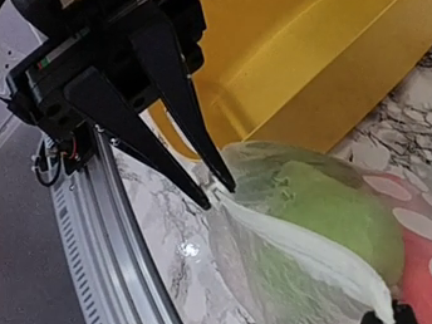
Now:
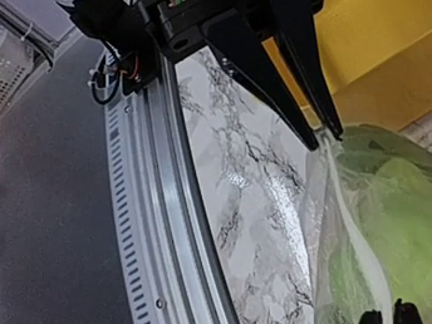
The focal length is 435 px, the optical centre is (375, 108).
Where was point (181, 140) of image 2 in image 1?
[125, 207]
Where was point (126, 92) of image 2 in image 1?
[68, 171]
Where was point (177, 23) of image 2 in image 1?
moved
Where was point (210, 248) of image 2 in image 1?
[166, 299]
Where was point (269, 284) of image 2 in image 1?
[222, 321]
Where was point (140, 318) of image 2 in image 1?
out of view
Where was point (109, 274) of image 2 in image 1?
out of view
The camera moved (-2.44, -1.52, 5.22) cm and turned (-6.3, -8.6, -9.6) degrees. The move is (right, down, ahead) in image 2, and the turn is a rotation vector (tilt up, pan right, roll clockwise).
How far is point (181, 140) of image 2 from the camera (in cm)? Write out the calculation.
Same point in image 1: (125, 207)
Lens distortion: too large to triangulate
Estimated depth ≈ 47.0 cm
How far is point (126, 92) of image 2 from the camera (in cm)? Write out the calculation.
Same point in image 1: (68, 171)
Lens distortion: too large to triangulate
Estimated depth ≈ 53.9 cm
